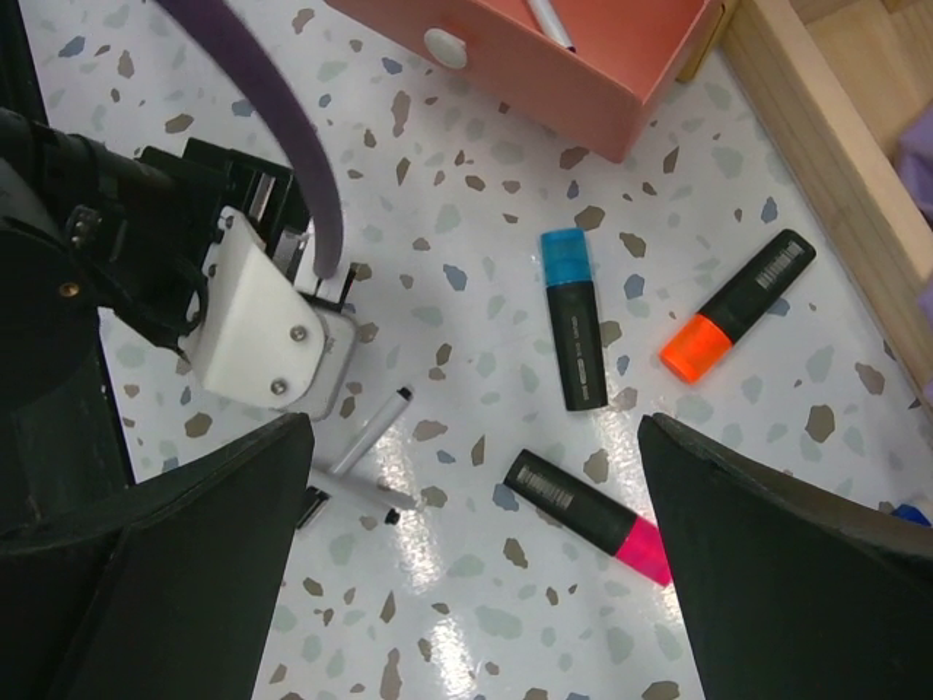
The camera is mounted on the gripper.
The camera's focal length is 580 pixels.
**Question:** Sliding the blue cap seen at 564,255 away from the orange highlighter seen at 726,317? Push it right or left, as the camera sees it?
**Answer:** left

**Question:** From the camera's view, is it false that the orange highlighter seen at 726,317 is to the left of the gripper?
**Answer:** yes

